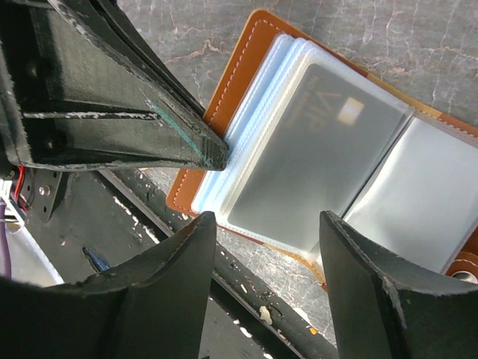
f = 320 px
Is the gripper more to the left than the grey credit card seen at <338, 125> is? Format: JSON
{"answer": true}
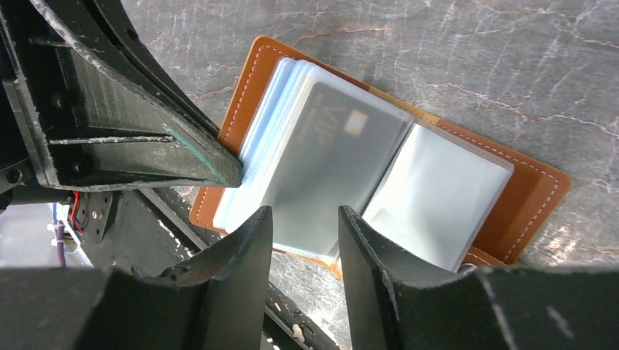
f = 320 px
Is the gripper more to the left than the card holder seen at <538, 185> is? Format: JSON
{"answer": true}
